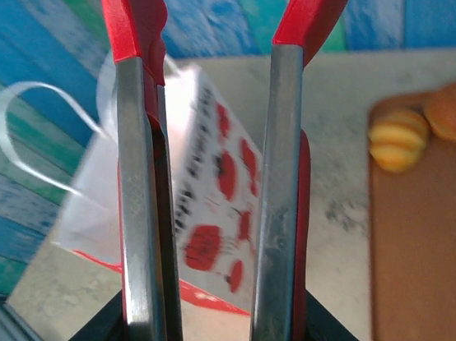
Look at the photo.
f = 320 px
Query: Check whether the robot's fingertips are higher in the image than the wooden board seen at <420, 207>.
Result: No.
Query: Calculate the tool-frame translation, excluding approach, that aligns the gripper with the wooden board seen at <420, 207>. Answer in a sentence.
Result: Move 26.6 centimeters right and 14.6 centimeters down.
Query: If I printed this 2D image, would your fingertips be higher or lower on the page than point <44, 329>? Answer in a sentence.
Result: In the 2D image, the fingertips appear higher than point <44, 329>.
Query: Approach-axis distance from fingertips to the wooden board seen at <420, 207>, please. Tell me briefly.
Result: Roughly 28.0 centimeters ahead of the tips.
